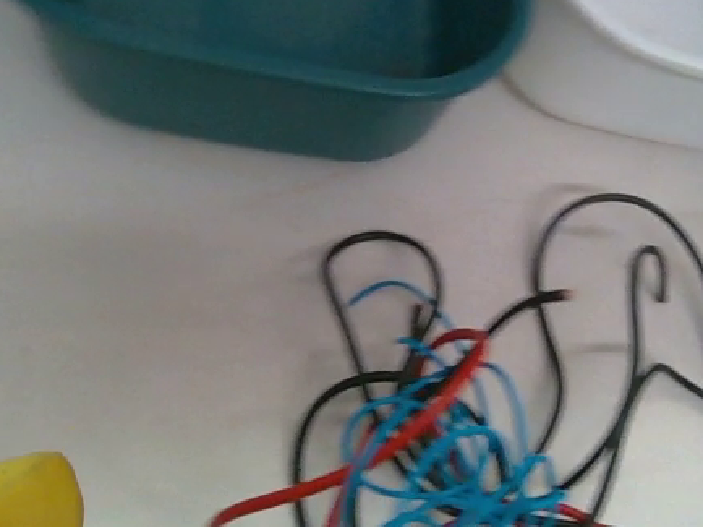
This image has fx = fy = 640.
Estimate the depth separation of the white tray at (694, 5) relative to pixel (128, 323).
11.1 centimeters
Estimate the depth separation of pixel (528, 132) relative to pixel (195, 91).
7.7 centimeters
Estimate the depth separation of pixel (661, 154) relative to pixel (281, 420).
7.4 centimeters
What distance is pixel (517, 385) from the camera at?
22.1 centimeters
What is the direct line distance between pixel (517, 385) and the white tray at (694, 5)?
22.9 centimeters
Give the 3D distance separating pixel (128, 323) and pixel (528, 132).
17.2 centimeters
